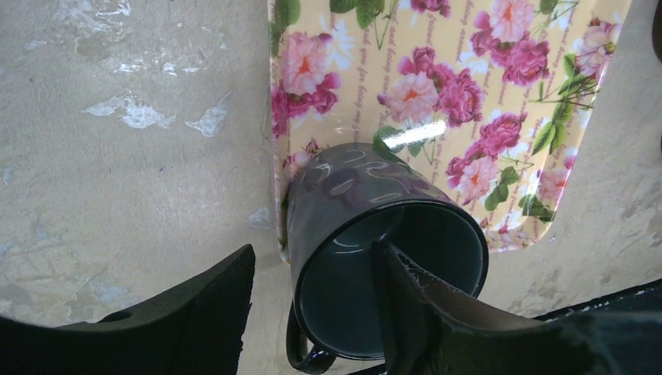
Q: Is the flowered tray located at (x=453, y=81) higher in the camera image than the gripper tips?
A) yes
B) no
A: A
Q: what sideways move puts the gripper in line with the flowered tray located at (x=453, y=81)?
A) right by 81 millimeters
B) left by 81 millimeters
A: A
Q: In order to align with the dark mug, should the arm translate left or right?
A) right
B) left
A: A
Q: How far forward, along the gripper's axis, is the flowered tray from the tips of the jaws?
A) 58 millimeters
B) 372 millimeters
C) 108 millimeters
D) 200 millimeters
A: C
